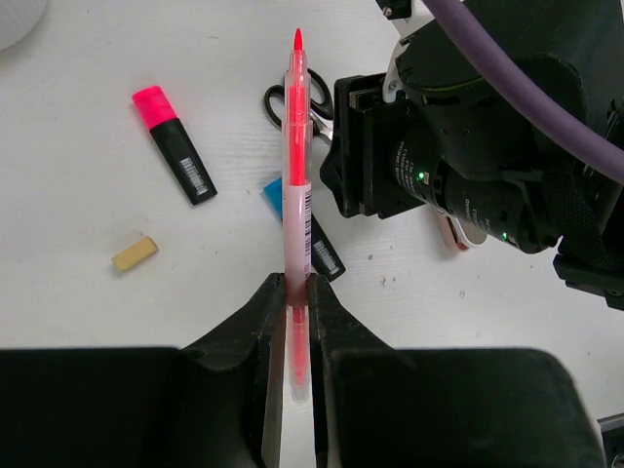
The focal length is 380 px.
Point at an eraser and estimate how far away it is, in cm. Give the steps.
Pixel: (143, 249)
Endpoints: (116, 267), (154, 242)
Size in the image = √((154 - 116)² + (267 - 242)²) = 45 px
Physical size ≈ 3.3 cm
Depth = focal length × physical size / size in the image = 380 × 3.3 / 45 = 27.9 cm
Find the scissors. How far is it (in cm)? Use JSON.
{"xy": [322, 111], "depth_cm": 36.4}
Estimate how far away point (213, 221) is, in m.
0.337
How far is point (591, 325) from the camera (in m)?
0.435
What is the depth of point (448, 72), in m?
0.139
